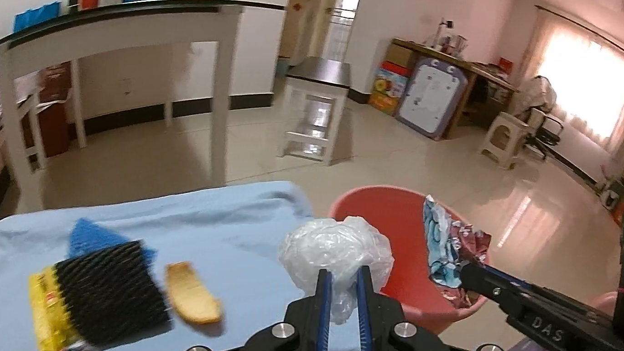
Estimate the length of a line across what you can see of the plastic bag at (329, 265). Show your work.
True span ≈ 4.7 cm
Opposite edges: (304, 291), (370, 225)
Apparent span = sqrt((370 - 304)^2 + (291 - 225)^2) = 93 px
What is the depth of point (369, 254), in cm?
12.7
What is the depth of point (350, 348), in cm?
22.1
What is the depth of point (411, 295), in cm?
46.5
